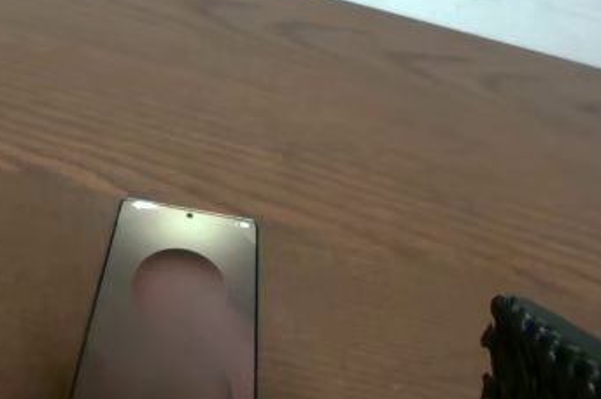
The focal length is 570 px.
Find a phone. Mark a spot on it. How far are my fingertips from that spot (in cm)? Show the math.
Where the fingertips would meet: at (224, 326), depth ≈ 9.5 cm
Phone: at (165, 375), depth ≈ 24.9 cm
Ahead = object depth - fingertip depth = 24.9 - 9.5 = 15.4 cm
Right of the fingertips ≈ -2.8 cm
Down from the fingertips ≈ 7.6 cm
Distance = √(ahead² + right² + down²) = √(15.4² + (-2.8)² + 7.6²) = 17.4 cm
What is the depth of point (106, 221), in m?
0.306
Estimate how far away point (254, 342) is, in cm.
26.6
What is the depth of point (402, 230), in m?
0.358
